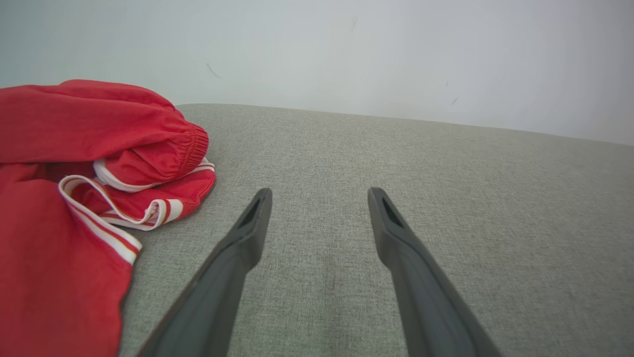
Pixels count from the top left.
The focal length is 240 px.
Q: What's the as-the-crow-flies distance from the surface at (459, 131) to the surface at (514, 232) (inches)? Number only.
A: 8.6
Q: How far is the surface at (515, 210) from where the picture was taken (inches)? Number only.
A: 8.7
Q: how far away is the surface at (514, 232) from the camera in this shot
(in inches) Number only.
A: 7.9
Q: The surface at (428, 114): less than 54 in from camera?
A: yes
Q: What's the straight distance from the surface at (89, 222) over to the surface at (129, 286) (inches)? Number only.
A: 2.1
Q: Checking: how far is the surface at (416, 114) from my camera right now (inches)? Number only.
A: 22.4
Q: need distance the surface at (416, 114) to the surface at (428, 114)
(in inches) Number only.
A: 1.2
